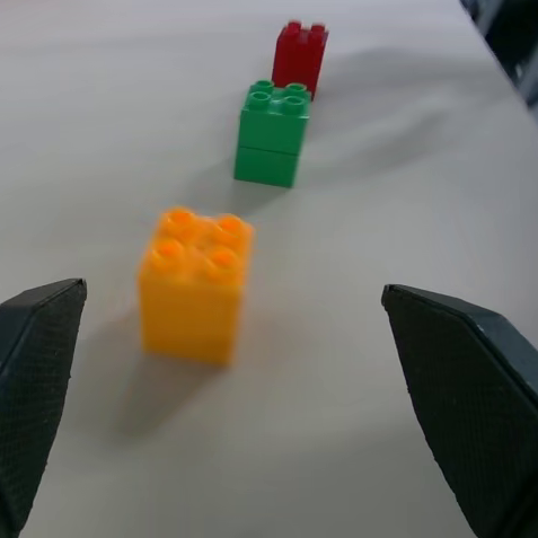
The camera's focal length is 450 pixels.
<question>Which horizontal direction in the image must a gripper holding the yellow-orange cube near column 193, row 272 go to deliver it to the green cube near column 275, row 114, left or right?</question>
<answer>right</answer>
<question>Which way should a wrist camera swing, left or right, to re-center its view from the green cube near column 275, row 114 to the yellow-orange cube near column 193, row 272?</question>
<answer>left</answer>
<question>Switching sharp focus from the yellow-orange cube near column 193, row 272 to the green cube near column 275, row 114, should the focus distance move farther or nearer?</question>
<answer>farther</answer>
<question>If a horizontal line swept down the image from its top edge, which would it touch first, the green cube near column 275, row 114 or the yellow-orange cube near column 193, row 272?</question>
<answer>the green cube</answer>
